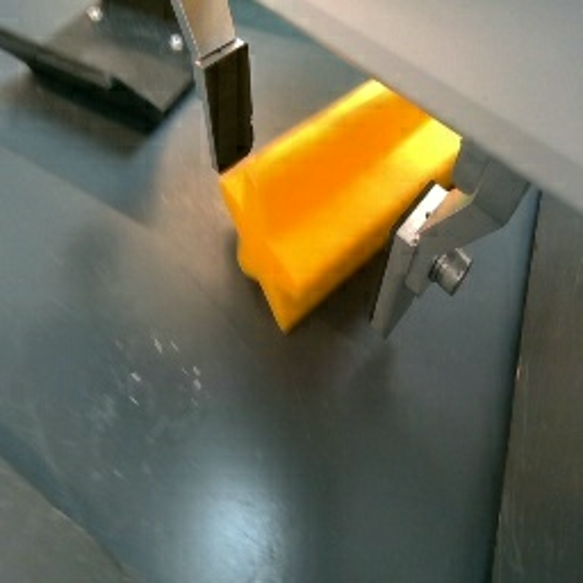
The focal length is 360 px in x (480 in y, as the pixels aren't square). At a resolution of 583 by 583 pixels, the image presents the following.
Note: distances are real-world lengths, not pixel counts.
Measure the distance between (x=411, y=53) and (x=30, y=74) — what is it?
28.0 cm

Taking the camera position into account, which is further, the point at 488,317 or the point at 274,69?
the point at 274,69

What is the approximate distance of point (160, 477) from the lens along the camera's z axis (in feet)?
0.41

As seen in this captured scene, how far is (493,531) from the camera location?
0.11 meters

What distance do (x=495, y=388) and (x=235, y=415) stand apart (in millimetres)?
100

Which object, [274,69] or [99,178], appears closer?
[99,178]

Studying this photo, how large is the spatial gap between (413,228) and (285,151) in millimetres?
48

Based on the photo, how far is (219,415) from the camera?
135mm

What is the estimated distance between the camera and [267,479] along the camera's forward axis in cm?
12.4

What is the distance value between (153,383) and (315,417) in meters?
0.07

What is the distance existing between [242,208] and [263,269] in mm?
19

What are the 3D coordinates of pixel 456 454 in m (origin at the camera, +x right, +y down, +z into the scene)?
(0.061, 0.044, 0.126)

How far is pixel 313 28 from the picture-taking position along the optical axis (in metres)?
0.08

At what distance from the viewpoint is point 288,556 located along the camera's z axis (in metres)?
0.11

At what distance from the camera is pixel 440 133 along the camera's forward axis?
149mm

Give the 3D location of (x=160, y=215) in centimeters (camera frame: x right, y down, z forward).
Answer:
(-6.4, -2.9, 18.2)

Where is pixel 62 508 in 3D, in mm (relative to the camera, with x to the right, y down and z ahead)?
(-76, 56, 121)

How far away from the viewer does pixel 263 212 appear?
4.82 inches

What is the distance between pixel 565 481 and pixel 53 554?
0.15 metres

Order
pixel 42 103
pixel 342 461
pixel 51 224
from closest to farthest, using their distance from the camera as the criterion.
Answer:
1. pixel 342 461
2. pixel 51 224
3. pixel 42 103

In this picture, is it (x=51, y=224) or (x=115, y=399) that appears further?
(x=51, y=224)

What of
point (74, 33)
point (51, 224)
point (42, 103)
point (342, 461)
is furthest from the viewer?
point (74, 33)

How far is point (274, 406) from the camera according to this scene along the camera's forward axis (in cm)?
13.6
